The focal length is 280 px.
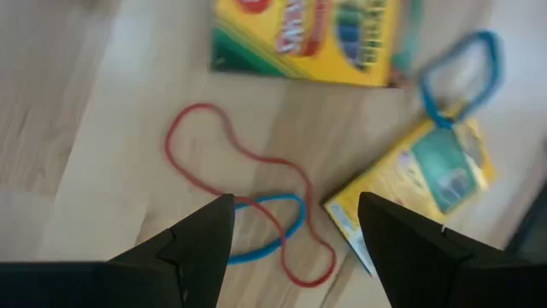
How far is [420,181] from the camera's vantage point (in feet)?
0.58

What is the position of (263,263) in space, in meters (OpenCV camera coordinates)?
(-0.007, 0.069, 0.177)

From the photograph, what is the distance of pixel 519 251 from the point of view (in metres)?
0.24

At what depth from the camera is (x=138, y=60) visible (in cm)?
13.2

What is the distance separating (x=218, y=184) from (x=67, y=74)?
0.09m

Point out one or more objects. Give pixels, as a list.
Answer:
- blue band (273, 235)

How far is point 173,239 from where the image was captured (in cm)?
6.7

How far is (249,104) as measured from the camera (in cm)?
15.0

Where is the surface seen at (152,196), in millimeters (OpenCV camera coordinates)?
(-66, 21, 149)

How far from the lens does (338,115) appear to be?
0.540 feet

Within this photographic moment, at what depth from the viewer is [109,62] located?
0.423 ft

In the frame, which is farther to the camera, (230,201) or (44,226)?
(44,226)

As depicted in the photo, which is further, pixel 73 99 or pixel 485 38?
pixel 485 38

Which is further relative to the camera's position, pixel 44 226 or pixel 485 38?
pixel 485 38

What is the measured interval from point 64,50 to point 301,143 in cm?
12.4

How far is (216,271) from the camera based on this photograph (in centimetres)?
8.2

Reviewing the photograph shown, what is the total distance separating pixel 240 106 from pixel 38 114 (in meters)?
0.09

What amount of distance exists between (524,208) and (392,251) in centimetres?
22.5
